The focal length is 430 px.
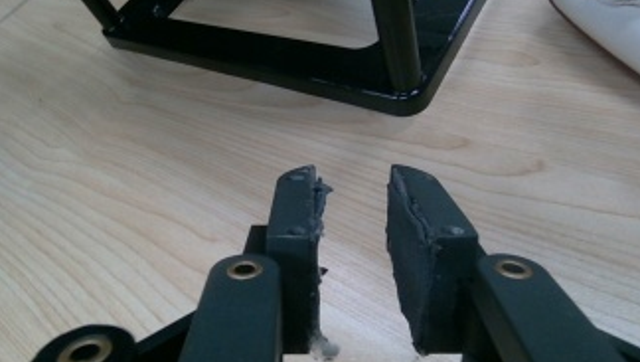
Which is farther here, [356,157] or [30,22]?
[30,22]

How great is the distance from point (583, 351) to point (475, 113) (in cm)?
16.7

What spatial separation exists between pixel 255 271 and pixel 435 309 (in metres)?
0.03

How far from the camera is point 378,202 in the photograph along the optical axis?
0.639ft

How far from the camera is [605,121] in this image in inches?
7.24

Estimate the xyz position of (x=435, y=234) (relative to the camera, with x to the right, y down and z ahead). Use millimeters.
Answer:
(20, 9, 74)

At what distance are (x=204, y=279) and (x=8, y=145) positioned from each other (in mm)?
215

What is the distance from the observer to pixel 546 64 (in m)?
0.21

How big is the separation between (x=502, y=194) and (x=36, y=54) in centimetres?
39.4

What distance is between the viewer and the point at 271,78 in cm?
25.4

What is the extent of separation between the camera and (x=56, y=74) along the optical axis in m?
0.34

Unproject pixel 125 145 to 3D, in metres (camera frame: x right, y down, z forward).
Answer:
(-0.122, -0.022, 0.269)

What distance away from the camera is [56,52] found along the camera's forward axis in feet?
1.19

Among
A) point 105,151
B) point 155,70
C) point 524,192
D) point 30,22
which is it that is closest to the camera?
point 524,192

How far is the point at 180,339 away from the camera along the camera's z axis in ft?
0.21

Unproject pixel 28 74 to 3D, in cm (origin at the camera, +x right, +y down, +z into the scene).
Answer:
(-24.4, -9.0, 35.7)

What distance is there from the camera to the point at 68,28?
0.38m

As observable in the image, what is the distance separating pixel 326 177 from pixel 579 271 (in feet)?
0.37

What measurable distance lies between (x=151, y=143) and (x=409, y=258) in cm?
21.9

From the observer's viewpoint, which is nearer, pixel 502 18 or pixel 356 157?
pixel 356 157

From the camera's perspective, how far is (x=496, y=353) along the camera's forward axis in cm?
6.7

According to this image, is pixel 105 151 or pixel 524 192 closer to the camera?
pixel 524 192

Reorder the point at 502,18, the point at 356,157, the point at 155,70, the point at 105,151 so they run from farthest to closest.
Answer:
the point at 155,70 > the point at 105,151 > the point at 502,18 > the point at 356,157
